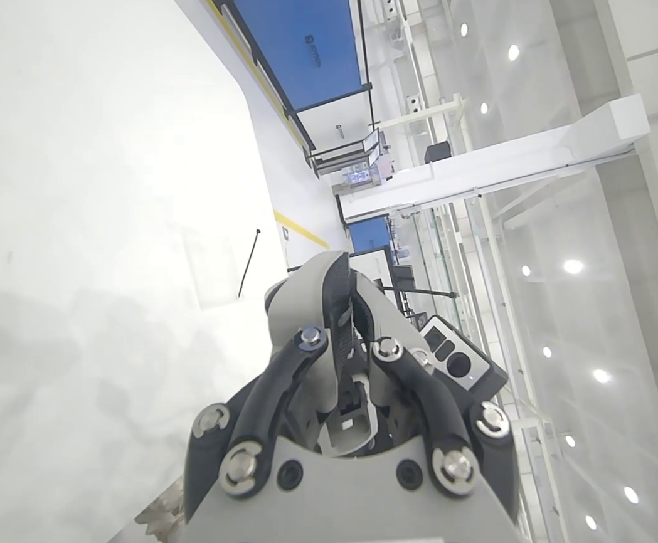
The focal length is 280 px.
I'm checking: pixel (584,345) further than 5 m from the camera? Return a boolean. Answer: False
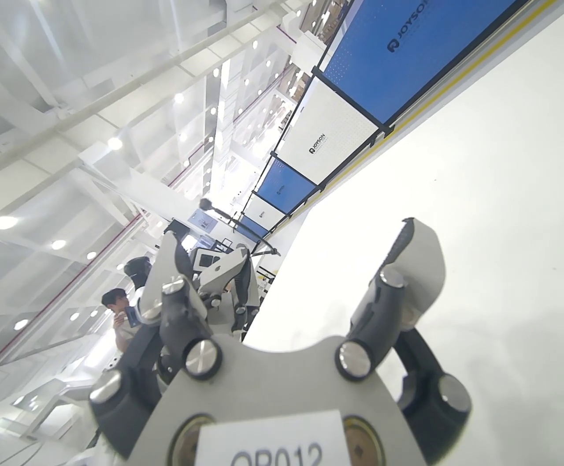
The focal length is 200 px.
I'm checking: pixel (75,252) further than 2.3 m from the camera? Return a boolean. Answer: True
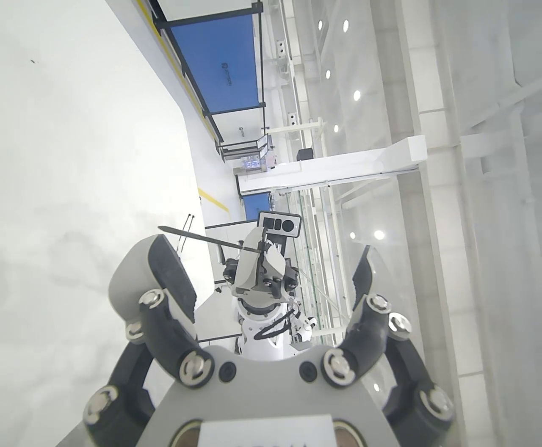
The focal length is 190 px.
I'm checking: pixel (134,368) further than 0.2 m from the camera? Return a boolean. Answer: False
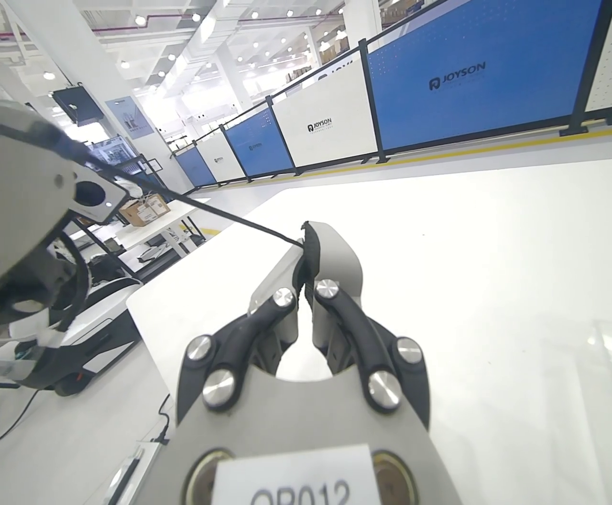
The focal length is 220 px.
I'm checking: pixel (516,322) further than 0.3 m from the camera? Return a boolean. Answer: False
